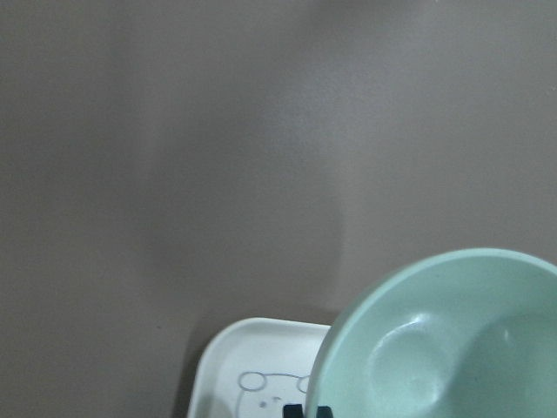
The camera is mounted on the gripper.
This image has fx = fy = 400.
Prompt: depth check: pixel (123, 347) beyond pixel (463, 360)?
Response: yes

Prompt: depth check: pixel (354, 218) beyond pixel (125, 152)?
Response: yes

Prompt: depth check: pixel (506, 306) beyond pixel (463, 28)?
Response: no

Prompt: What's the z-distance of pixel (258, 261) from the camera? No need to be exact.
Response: 10 inches

